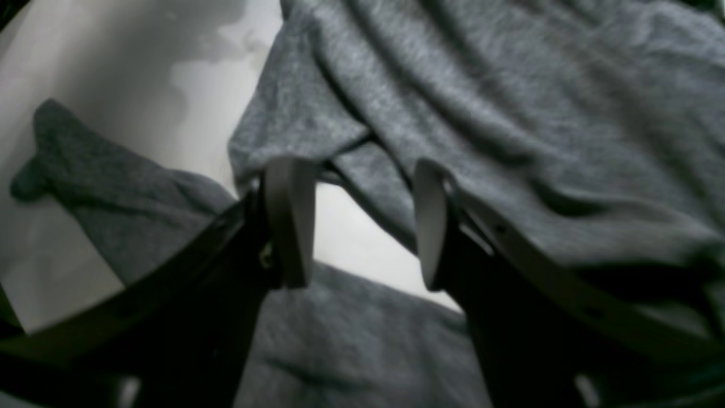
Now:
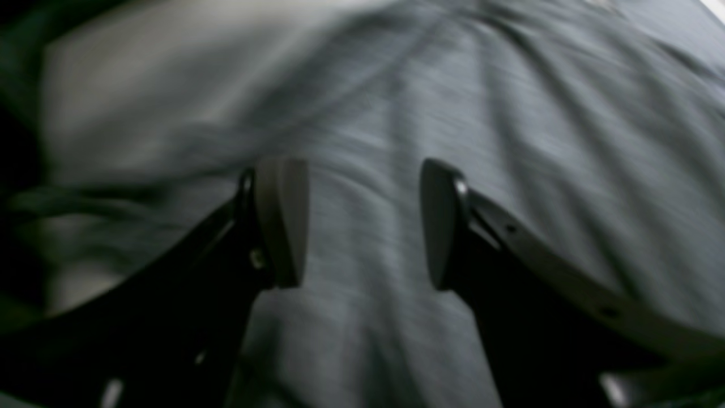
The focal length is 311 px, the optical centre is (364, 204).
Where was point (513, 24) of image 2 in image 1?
out of view
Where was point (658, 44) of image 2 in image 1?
out of view
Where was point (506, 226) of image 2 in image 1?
on the gripper
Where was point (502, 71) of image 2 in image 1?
out of view
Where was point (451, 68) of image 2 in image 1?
out of view
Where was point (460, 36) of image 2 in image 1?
out of view
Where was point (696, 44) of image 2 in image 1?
out of view
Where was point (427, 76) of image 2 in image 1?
out of view
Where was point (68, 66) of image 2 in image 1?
out of view
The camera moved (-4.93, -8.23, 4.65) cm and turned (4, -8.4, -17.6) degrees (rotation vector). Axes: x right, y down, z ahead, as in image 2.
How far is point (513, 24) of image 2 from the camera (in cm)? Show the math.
Same point in image 1: out of view, so can't triangulate
Depth by eye ≈ 26.4 cm
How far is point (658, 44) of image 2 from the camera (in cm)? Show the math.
Same point in image 1: out of view, so can't triangulate
Depth by eye ≈ 23.3 cm
